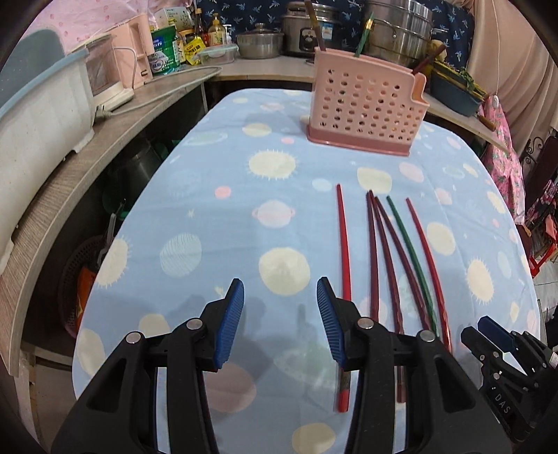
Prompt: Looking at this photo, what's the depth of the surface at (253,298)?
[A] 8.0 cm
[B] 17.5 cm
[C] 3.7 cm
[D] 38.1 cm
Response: [B] 17.5 cm

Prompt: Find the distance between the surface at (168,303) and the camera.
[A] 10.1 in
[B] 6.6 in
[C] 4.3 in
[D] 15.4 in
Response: [B] 6.6 in

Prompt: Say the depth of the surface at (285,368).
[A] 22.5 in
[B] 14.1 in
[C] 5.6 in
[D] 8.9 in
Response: [C] 5.6 in

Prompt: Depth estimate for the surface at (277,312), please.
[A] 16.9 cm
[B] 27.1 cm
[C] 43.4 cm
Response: [A] 16.9 cm

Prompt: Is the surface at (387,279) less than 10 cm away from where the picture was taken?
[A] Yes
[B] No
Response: [B] No

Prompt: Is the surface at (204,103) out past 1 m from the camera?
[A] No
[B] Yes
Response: [A] No

